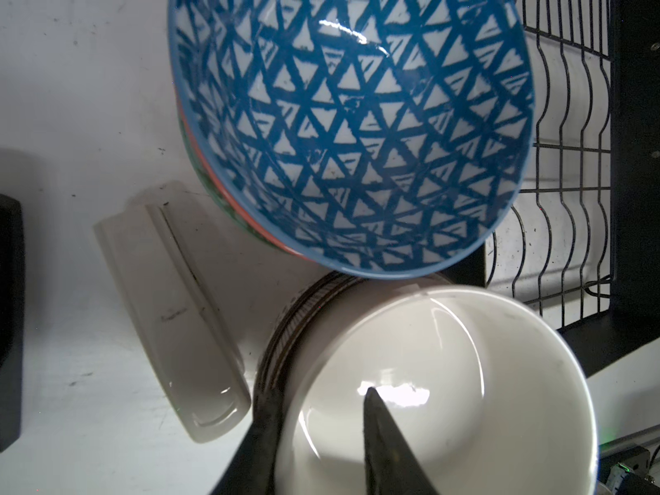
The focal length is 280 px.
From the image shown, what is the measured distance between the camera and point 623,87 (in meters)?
0.297

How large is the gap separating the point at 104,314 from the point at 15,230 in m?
0.050

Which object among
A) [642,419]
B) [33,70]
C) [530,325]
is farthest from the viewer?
[642,419]

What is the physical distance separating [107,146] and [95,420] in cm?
12.9

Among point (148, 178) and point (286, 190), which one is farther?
point (148, 178)

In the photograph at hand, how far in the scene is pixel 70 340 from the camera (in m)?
0.132

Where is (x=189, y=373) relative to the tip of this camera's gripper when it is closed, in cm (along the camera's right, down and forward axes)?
(-5.5, 0.0, 2.0)

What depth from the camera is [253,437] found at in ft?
0.237

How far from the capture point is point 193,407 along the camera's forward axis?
0.116 metres

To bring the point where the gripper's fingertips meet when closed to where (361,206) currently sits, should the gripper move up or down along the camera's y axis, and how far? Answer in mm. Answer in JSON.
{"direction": "up", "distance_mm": 66}

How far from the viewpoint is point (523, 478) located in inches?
4.65

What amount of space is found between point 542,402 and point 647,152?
1.084 ft

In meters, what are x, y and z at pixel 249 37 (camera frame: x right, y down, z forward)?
(-0.030, -0.071, 0.099)

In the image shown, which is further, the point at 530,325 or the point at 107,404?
the point at 107,404

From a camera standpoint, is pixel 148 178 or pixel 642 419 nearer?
pixel 148 178

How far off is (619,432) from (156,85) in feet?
2.022

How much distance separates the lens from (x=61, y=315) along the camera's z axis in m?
0.130

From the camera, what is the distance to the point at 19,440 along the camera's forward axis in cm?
12.6

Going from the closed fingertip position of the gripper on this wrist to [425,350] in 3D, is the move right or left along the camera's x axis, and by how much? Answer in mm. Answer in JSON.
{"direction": "right", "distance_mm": 47}

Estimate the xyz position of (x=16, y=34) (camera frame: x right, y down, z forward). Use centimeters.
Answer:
(-14.0, -8.9, 11.8)

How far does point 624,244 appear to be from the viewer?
1.028ft

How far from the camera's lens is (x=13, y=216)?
117 mm

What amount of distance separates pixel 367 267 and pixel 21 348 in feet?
0.534

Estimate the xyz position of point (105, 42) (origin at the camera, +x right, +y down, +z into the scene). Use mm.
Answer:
(-111, -94, 132)

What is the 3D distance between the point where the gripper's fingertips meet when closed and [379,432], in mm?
27

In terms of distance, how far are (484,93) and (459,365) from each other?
0.110 meters

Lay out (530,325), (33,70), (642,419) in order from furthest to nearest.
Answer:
(642,419) > (33,70) > (530,325)
